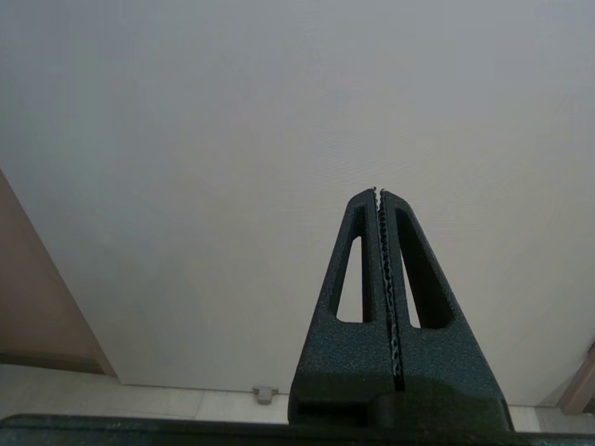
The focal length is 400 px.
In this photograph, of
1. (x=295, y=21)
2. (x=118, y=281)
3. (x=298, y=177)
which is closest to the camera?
(x=295, y=21)

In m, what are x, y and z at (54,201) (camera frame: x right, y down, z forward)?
(-0.345, -0.032, 0.606)

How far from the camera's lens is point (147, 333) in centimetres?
78.4

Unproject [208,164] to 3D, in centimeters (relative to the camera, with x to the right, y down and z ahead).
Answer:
(-11.2, -7.6, 52.7)

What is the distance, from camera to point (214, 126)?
1.616ft

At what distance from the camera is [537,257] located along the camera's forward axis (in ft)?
1.73

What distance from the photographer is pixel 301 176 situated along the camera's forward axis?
514 mm

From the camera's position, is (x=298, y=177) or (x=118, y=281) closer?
(x=298, y=177)

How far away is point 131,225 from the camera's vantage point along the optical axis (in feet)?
2.02

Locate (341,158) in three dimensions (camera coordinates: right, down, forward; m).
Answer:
(0.057, -0.079, 0.488)

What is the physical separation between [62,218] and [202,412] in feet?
1.58

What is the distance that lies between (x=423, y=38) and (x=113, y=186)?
44.4 cm

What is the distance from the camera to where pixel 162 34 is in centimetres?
43.4

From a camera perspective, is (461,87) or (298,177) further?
(298,177)

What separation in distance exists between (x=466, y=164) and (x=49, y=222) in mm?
606

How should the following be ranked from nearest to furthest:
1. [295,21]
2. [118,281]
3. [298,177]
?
[295,21] < [298,177] < [118,281]

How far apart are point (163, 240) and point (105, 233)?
0.09 m

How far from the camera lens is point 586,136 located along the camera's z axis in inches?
16.33

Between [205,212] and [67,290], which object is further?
[67,290]

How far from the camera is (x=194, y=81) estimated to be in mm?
462

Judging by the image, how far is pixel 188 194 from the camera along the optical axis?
22.12 inches

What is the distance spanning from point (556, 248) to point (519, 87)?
0.25 meters

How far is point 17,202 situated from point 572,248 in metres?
0.80
